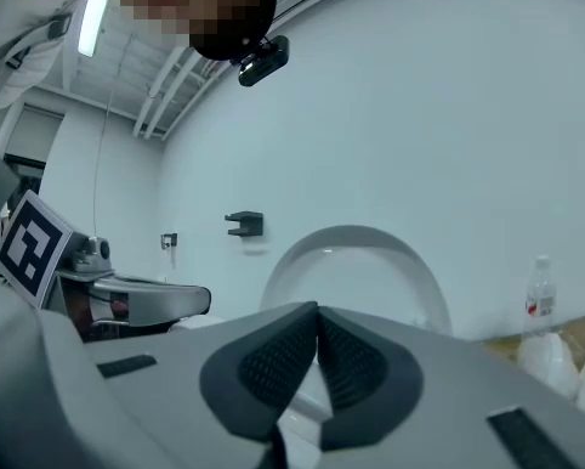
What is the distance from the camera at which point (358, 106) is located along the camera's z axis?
0.532 m

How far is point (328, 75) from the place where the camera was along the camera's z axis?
61.5 centimetres

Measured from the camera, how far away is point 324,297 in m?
0.335

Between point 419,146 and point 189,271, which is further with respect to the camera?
point 189,271

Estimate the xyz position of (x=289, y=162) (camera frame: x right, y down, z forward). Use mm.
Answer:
(-17, -295, 715)

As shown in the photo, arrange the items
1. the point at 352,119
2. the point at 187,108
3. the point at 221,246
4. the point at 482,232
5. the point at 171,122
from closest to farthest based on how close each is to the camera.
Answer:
the point at 482,232 → the point at 352,119 → the point at 221,246 → the point at 187,108 → the point at 171,122

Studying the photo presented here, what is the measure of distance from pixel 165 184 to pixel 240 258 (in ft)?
5.545

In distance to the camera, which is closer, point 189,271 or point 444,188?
point 444,188

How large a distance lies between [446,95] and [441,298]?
0.590 metres

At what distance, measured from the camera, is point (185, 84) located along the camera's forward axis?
1.397 metres

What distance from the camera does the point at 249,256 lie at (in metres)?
0.838

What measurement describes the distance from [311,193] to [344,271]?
38.3cm

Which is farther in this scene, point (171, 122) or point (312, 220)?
point (171, 122)

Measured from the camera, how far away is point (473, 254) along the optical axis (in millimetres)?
327

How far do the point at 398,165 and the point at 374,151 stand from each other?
0.311 feet

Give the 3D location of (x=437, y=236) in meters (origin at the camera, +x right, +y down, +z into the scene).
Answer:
(0.372, 0.013, 0.388)

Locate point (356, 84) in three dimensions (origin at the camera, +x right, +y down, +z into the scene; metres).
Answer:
(0.231, -0.572, 0.535)

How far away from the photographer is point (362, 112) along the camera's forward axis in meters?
0.523

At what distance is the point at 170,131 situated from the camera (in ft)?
6.741

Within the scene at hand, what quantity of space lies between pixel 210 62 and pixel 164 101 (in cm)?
70.3

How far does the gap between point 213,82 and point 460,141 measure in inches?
76.39

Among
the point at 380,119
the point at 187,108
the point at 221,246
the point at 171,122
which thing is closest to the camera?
the point at 380,119

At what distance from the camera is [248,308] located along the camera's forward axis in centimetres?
83.1
